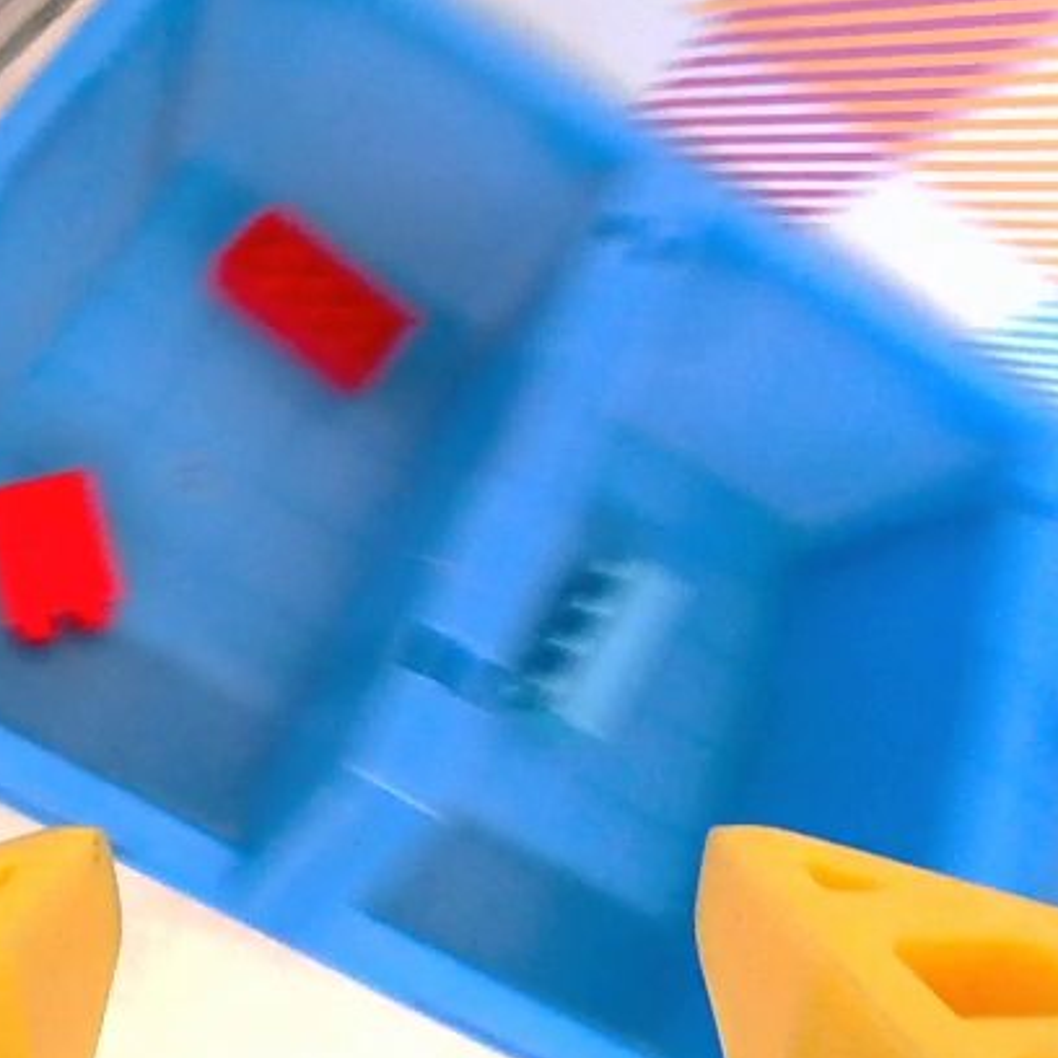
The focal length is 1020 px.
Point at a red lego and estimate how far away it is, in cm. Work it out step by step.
Position in the image: (286, 278)
Edges: (236, 238), (388, 360)
Apparent size = √((388 - 236)² + (360 - 238)²) = 195 px
Actual size ≈ 6.5 cm
Depth = focal length × actual size / apparent size = 1020 × 6.5 / 195 = 34.0 cm
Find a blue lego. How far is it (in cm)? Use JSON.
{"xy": [683, 543], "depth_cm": 39.0}
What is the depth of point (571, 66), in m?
0.417
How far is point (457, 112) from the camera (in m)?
0.304
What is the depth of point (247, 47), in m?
0.312
